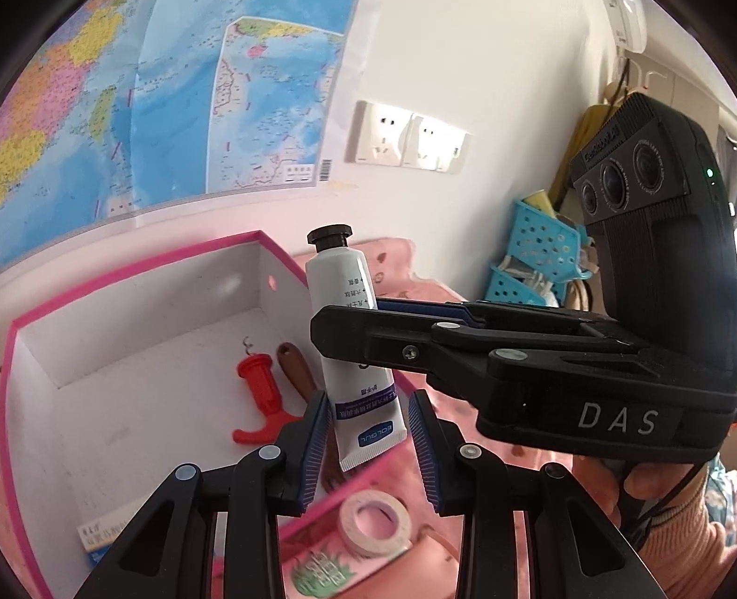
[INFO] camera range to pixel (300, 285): 24.7 cm
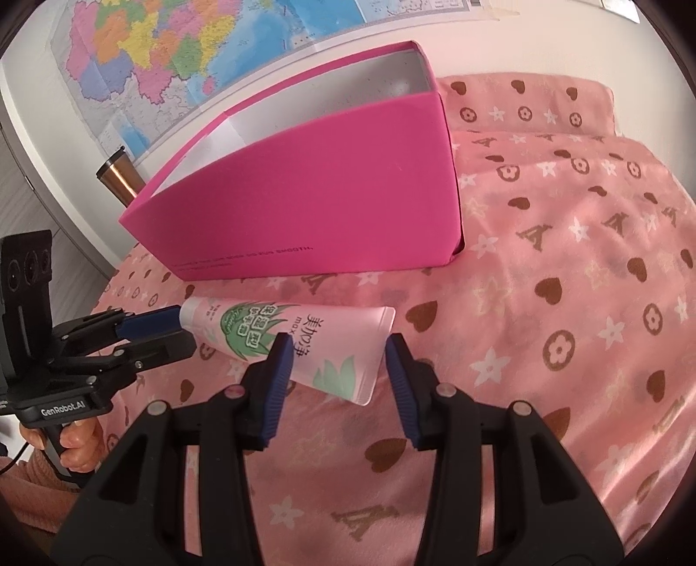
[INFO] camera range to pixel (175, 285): 27.5 cm
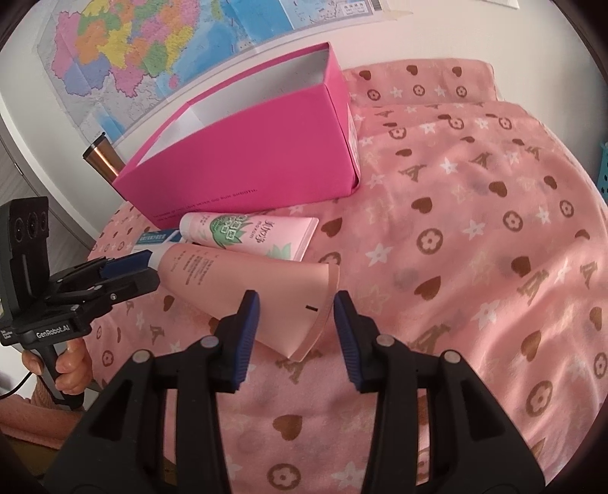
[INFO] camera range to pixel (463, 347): 9.1 cm
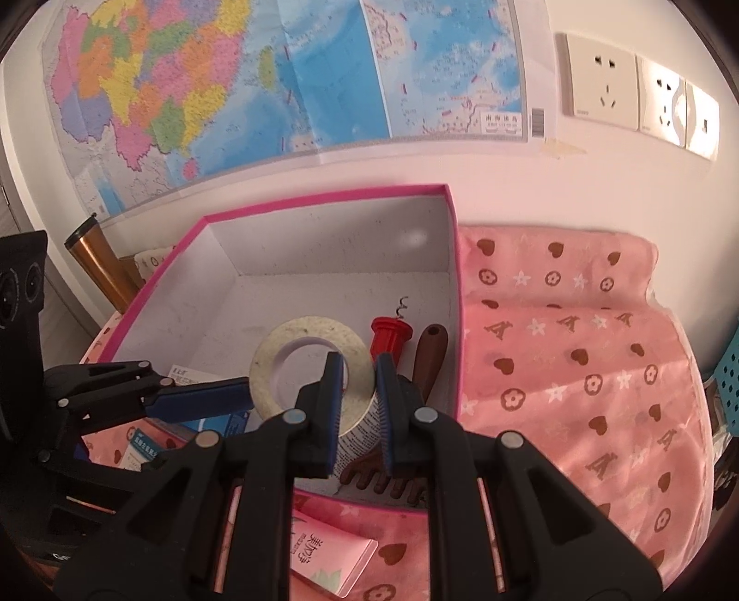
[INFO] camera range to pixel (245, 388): 12.6 cm
